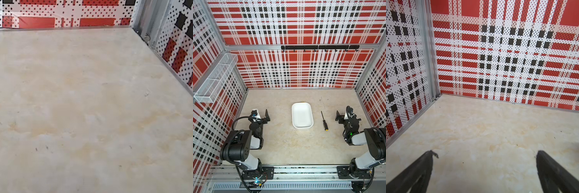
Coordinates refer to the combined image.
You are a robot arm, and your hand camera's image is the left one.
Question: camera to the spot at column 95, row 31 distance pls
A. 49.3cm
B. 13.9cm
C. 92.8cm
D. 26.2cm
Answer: A

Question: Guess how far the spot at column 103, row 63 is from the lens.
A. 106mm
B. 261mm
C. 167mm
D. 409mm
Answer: D

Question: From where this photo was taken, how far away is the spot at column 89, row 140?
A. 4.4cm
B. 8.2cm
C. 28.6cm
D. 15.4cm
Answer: C

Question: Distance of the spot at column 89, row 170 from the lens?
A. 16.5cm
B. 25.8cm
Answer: B

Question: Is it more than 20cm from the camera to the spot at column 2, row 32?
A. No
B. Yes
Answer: B

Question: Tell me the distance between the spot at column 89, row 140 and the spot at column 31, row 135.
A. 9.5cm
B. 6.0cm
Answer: B

